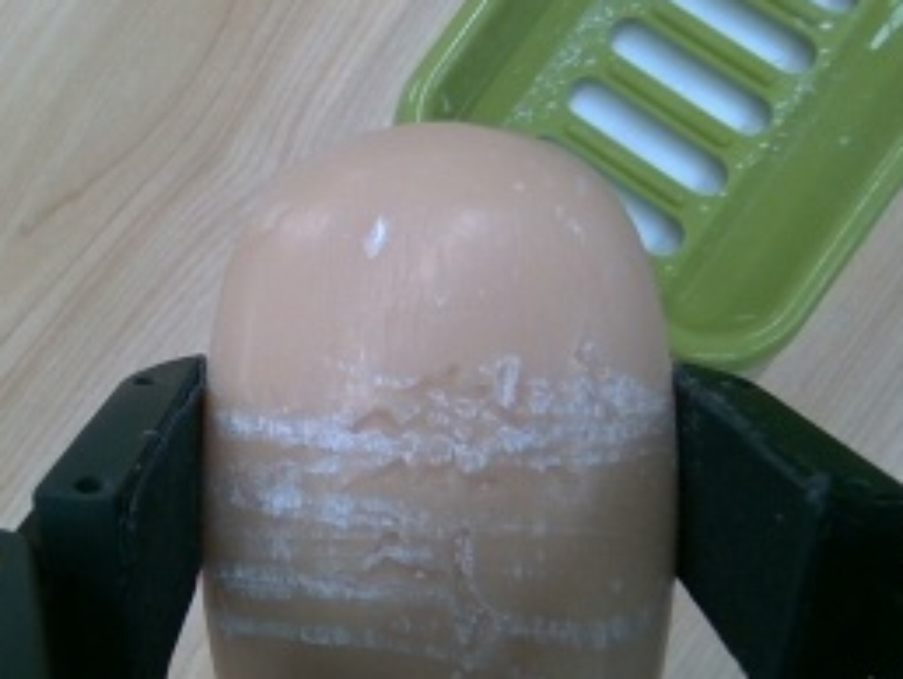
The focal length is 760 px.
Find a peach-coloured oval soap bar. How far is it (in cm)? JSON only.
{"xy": [442, 481], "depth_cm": 7.4}
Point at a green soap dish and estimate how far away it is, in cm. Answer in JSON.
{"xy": [754, 96], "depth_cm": 17.8}
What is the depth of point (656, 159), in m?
0.181
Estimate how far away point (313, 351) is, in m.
0.077
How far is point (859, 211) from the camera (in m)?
0.149
